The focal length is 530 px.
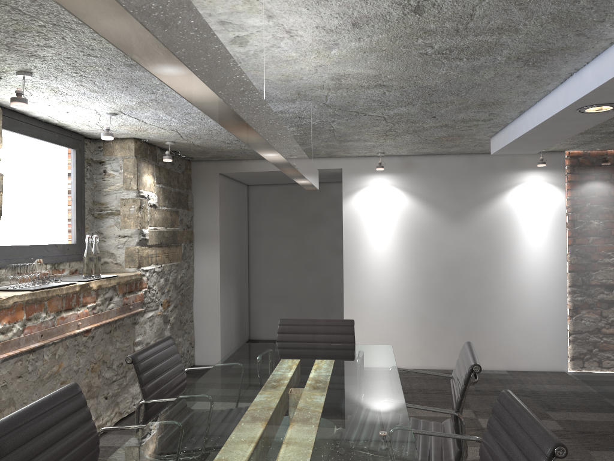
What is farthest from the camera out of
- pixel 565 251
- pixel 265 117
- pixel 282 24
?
pixel 565 251

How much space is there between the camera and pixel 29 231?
349 centimetres

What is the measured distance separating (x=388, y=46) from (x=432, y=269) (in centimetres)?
343

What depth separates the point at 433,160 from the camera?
5.34 metres

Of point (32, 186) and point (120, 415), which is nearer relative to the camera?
point (32, 186)

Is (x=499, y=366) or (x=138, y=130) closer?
(x=138, y=130)

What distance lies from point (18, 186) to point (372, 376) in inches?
99.4

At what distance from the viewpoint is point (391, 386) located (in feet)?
7.46

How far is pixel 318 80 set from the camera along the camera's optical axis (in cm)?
273

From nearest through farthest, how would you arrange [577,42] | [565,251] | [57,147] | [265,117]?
[265,117], [577,42], [57,147], [565,251]

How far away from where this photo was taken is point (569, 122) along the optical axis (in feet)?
10.4

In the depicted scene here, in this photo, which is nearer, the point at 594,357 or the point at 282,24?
the point at 282,24

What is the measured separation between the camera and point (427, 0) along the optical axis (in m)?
1.81

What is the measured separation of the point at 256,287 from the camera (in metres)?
6.91

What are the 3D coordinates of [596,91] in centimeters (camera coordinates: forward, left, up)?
(248, -135, 65)

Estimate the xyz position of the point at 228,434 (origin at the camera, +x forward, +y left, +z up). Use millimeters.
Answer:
(1745, 259, -668)

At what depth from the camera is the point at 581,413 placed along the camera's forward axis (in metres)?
3.98

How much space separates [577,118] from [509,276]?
249 centimetres

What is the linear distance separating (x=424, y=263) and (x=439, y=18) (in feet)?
11.9

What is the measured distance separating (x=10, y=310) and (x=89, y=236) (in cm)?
99

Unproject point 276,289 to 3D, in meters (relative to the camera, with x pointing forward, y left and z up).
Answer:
(6.88, 0.40, -0.76)

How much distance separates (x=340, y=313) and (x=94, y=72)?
15.8 feet

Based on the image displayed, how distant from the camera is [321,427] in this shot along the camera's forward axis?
1795 millimetres
